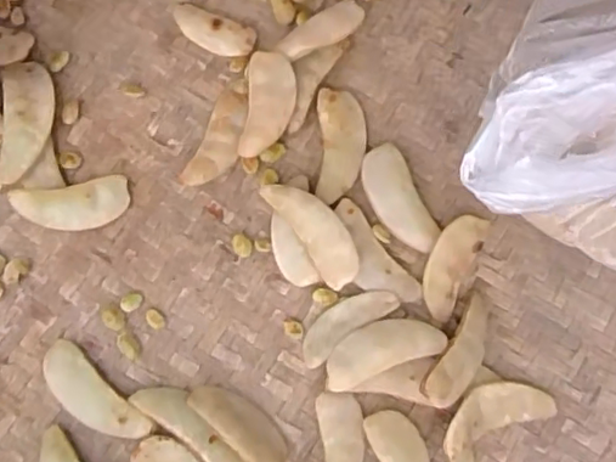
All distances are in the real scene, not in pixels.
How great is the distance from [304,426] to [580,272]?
0.586 ft

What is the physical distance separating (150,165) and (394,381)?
186 mm

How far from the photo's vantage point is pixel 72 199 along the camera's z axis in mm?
419

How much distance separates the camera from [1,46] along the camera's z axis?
1.461 ft

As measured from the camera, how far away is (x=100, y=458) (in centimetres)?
40.7

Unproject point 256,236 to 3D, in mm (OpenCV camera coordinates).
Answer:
(-29, 3, 429)

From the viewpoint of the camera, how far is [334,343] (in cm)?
40.7

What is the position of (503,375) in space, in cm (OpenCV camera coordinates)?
(10.9, 8.0, 41.0)

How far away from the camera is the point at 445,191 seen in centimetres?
42.7

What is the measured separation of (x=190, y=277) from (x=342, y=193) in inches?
3.89

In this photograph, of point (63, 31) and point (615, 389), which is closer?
point (615, 389)

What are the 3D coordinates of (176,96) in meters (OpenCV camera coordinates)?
(-0.078, -0.080, 0.444)

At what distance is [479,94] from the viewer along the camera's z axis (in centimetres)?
44.1

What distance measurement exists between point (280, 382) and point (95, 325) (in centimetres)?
10.9

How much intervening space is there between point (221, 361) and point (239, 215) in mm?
84

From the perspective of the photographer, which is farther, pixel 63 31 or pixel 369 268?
pixel 63 31

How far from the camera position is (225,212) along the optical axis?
0.431 meters

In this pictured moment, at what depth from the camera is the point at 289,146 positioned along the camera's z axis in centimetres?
43.7

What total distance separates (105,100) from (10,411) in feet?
0.607

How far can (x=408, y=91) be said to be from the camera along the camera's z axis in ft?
1.448
